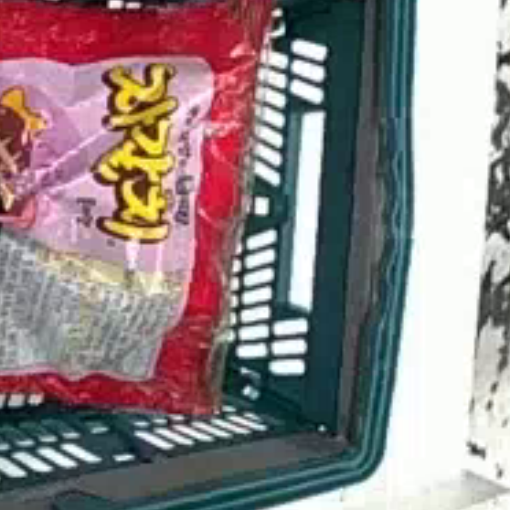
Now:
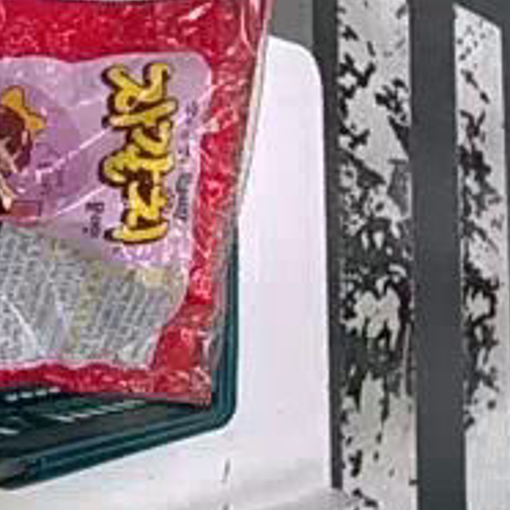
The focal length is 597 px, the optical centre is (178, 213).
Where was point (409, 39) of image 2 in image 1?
out of view
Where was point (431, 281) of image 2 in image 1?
out of view
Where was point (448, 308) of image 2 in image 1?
out of view
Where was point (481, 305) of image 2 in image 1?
out of view
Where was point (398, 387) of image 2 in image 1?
out of view
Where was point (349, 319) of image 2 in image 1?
hidden
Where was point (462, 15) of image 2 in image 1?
out of view
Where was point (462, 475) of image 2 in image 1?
out of view
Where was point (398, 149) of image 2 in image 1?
out of view
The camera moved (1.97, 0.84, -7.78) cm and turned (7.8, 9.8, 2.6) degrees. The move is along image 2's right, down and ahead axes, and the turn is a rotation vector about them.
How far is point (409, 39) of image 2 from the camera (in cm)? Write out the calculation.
Same point in image 1: out of view, so can't triangulate
Estimated depth ≈ 212.6 cm
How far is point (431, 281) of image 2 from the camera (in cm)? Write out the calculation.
Same point in image 1: out of view, so can't triangulate
Estimated depth ≈ 212.0 cm
